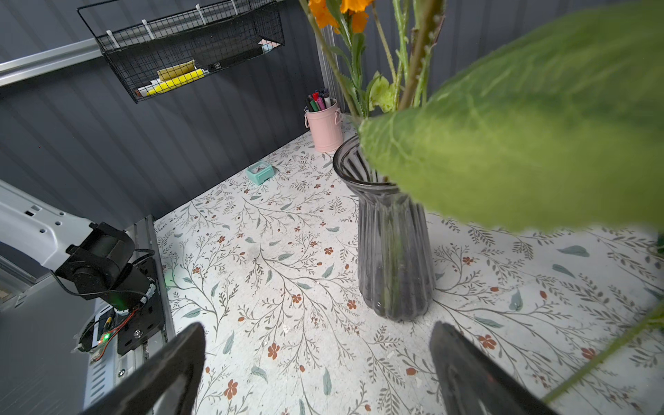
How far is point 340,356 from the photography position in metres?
0.29

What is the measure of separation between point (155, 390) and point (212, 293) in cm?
40.5

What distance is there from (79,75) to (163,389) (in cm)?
73.8

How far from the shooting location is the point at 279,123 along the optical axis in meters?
0.83

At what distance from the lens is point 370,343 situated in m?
0.30

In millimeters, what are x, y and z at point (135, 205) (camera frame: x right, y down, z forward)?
(-532, 5, 665)

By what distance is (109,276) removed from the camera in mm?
368

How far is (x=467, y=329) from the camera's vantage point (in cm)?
28.3

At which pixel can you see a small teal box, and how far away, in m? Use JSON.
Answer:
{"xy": [260, 172], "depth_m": 0.649}

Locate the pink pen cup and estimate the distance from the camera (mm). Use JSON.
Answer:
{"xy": [324, 125], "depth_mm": 656}

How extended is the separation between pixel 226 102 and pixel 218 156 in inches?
6.25

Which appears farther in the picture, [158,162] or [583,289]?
[158,162]

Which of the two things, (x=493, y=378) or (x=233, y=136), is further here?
(x=233, y=136)

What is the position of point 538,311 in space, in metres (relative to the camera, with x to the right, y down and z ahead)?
(0.260, 0.121, 0.278)

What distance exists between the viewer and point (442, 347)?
0.09 m

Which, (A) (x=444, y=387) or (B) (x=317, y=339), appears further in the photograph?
(B) (x=317, y=339)

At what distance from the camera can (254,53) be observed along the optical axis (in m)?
0.56

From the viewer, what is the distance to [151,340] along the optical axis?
0.38 metres

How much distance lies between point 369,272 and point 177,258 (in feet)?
1.46
